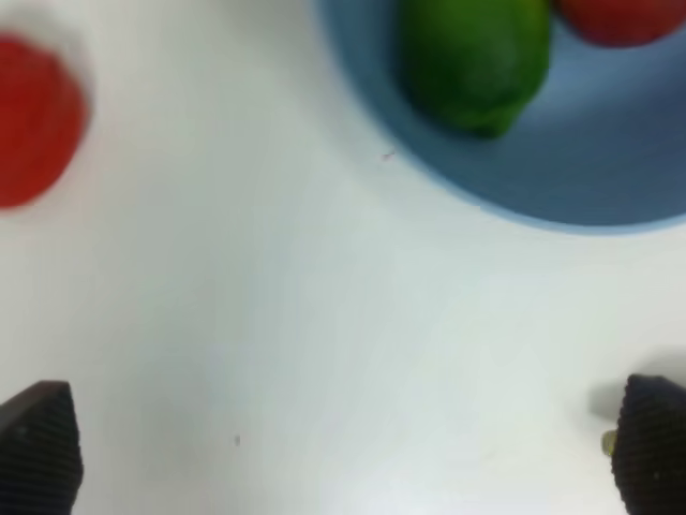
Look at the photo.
Input: Robot, how far are your fingertips from the lime @ x=477, y=54?
Options: 7.4 inches | 1.1 inches | 3.9 inches | 2.1 inches
Output: 7.4 inches
Input: How much further along its pointing direction must the tool tip go to reach the level of the pomegranate @ x=622, y=19?
Options: 7.5 inches | 15.7 inches | 5.2 inches | 10.9 inches
Output: 7.5 inches
Input: Looking at the image, how far left or right of the fingertips is the pomegranate @ x=622, y=19?
Options: 4.7 inches to the left | 4.7 inches to the right
Output: 4.7 inches to the right
